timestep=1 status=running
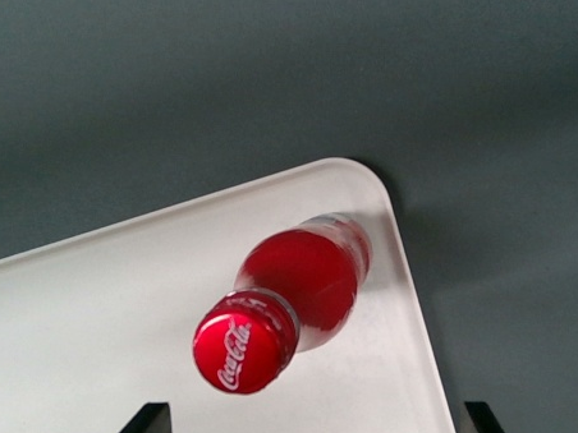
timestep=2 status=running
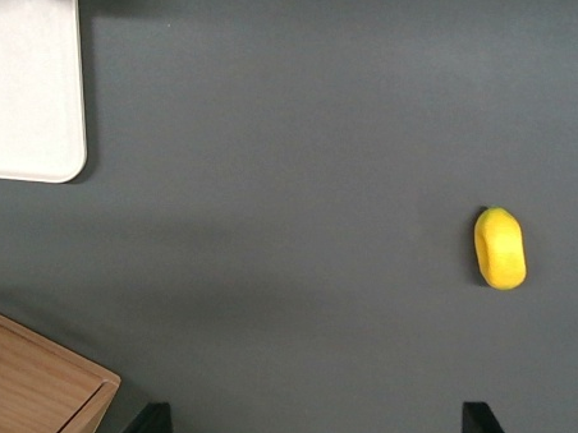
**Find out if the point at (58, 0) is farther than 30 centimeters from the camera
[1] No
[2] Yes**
2

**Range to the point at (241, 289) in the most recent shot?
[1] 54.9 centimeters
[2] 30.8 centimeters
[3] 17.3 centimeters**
1

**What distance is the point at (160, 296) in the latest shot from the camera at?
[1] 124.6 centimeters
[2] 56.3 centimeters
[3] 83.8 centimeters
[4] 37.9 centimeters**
2

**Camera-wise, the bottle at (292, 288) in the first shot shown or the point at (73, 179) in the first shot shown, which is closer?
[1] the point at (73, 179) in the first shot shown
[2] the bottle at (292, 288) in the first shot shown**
2

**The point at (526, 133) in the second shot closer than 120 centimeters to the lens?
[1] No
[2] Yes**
2

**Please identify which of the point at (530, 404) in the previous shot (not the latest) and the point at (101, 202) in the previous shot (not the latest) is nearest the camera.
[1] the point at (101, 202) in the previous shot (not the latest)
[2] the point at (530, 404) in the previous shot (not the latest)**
2

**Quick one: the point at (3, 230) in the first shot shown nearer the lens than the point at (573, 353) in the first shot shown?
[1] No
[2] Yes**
1

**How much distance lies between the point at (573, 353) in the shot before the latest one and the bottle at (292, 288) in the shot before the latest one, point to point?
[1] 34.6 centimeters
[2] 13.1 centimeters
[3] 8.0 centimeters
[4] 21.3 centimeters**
4

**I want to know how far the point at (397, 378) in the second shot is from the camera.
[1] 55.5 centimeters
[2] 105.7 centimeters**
1

